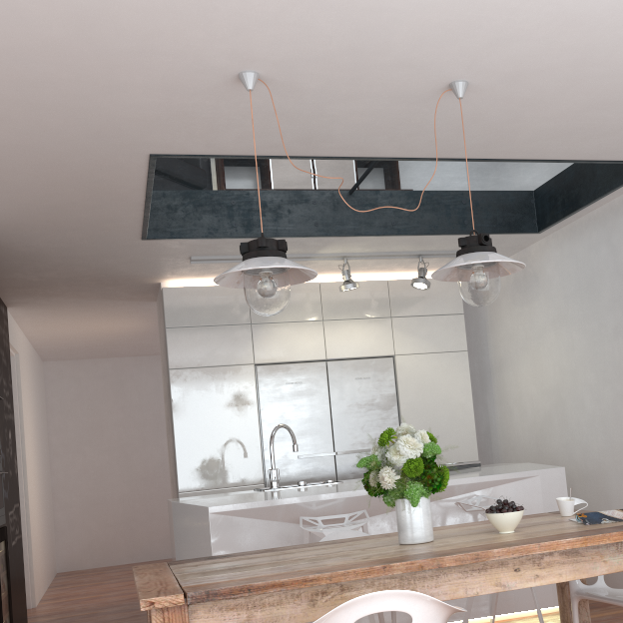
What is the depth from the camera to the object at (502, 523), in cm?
331.4
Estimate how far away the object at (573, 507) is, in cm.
372.9
